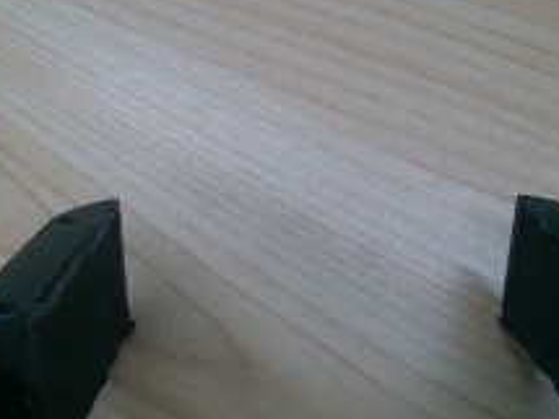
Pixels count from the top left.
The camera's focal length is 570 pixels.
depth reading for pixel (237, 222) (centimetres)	12
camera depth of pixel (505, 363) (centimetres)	10
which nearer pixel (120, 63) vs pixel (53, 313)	pixel (53, 313)
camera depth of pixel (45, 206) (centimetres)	12
